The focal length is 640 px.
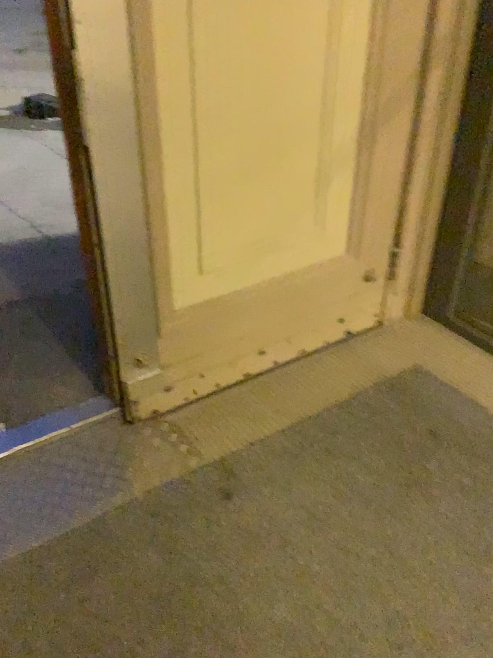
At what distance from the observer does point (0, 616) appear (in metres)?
1.54

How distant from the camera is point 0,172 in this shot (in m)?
4.10

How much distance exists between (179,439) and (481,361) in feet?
3.79

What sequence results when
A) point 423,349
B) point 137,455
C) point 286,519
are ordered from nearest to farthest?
point 286,519
point 137,455
point 423,349

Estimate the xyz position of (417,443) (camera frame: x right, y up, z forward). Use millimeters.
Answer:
(533, -356, 2035)

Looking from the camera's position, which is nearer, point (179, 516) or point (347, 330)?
point (179, 516)

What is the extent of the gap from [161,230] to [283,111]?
50cm

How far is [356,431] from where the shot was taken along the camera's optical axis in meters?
2.08

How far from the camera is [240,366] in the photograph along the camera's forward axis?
226cm

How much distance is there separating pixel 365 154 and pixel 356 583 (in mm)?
1314

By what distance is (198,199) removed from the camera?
1.84 m

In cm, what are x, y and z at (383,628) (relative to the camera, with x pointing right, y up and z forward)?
(32, -70, 153)

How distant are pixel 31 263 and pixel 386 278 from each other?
5.32ft

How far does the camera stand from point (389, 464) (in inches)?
77.2

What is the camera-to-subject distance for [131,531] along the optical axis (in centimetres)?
174

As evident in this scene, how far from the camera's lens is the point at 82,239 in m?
1.73

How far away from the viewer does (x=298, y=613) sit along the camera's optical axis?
1561mm

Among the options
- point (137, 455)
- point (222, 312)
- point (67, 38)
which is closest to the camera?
point (67, 38)

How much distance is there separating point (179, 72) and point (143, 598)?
4.31ft

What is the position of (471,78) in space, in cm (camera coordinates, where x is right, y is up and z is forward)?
(74, 82, 211)

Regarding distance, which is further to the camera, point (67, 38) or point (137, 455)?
point (137, 455)

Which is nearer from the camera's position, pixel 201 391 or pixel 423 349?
pixel 201 391

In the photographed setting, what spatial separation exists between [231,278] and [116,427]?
1.97ft
